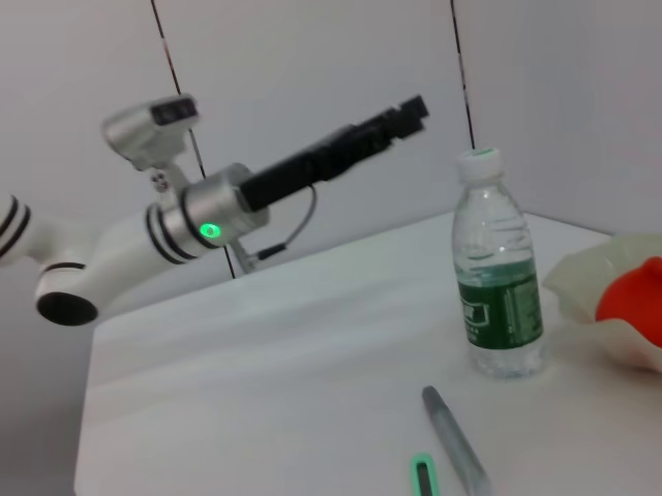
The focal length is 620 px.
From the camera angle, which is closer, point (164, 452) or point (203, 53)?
point (164, 452)

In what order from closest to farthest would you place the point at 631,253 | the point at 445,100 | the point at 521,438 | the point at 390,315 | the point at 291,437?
the point at 521,438
the point at 291,437
the point at 631,253
the point at 390,315
the point at 445,100

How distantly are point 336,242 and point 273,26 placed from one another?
0.31 meters

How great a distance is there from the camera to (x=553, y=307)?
0.59m

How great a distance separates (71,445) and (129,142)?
1.863 feet

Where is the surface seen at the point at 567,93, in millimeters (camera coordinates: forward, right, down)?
(734, 266, -182)

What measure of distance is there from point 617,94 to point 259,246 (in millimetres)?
498

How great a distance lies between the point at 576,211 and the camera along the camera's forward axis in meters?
0.79

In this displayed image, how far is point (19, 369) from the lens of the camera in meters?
0.83

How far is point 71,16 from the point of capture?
762mm

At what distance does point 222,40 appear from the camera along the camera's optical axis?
82.0 centimetres

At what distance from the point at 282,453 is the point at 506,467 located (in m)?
0.16

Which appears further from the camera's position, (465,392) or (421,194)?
(421,194)

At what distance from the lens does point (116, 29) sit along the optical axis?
781mm

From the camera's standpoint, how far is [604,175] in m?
0.72

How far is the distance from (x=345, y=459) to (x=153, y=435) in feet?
0.60

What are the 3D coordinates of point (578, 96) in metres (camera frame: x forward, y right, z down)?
(0.718, 0.273, -0.174)

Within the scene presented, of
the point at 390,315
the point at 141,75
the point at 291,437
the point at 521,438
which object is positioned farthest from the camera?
the point at 141,75

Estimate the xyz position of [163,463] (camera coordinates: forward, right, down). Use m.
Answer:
(0.483, -0.133, 0.164)

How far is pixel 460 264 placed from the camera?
0.47m

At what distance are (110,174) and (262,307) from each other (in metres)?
0.27

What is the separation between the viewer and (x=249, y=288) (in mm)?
829

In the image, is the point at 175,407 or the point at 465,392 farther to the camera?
the point at 175,407
